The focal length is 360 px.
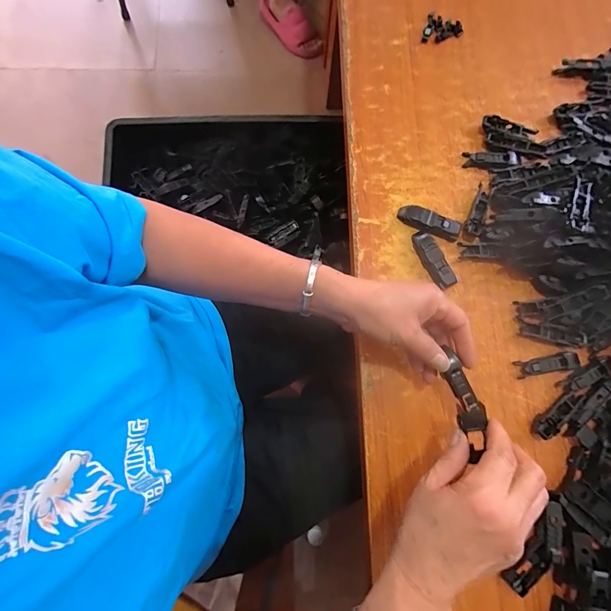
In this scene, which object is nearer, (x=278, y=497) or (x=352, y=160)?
(x=352, y=160)

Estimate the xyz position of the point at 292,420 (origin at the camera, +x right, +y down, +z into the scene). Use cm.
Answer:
(-2.0, 17.7, 54.8)

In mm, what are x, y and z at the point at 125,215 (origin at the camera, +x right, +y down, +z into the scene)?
(-153, -76, 304)

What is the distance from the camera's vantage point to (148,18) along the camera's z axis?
1.160m

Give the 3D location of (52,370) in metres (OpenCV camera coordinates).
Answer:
(-0.166, 0.043, 0.234)

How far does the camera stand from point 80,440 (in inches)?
9.15

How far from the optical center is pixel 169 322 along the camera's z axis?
17.15 inches

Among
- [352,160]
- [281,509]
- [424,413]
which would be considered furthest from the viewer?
[281,509]

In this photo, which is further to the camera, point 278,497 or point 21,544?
point 278,497

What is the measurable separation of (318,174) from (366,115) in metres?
0.323

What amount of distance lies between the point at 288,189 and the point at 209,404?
542 mm

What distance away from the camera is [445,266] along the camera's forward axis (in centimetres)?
41.0

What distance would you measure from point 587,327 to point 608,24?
0.443m

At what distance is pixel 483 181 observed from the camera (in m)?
0.444

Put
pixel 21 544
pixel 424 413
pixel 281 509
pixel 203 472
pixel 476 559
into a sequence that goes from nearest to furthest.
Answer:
pixel 21 544 < pixel 476 559 < pixel 203 472 < pixel 424 413 < pixel 281 509

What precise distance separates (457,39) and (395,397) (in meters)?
0.479

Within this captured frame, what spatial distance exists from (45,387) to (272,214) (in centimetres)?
59.5

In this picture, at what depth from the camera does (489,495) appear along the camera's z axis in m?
0.255

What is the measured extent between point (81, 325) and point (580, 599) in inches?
20.41

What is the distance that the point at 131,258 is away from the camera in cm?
30.5

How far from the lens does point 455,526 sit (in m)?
0.259

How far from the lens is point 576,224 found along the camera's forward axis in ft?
1.259

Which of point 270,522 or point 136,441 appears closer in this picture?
point 136,441
